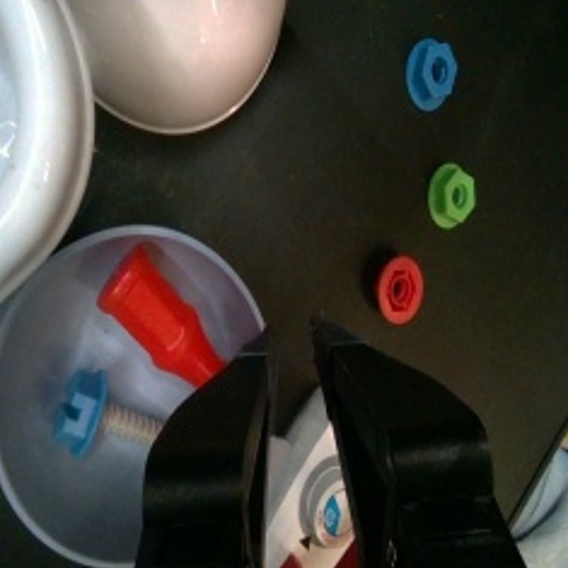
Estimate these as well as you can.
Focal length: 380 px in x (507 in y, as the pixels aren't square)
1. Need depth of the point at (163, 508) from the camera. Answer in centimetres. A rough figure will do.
7 centimetres.
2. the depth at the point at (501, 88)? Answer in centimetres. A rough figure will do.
32 centimetres.
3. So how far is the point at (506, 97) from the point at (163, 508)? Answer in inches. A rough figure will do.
14 inches.
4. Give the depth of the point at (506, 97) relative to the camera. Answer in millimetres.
318 millimetres.
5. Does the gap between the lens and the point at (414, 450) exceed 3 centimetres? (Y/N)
Y.
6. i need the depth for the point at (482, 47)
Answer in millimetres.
306 millimetres.
